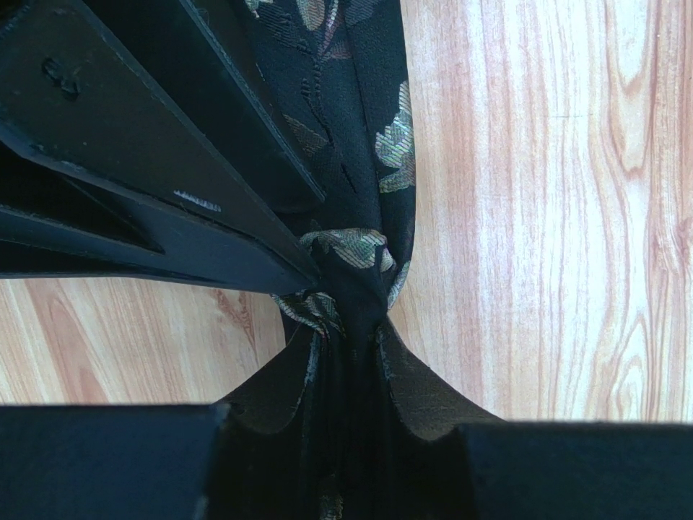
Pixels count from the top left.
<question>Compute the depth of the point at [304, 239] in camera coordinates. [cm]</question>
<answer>12.8 centimeters</answer>
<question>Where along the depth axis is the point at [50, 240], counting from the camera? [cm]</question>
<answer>9.2 centimeters</answer>
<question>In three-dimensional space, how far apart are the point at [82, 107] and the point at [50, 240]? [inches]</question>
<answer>1.7 inches</answer>
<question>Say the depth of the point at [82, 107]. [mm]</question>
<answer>61 millimeters</answer>
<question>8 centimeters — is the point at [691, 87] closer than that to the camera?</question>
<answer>no</answer>
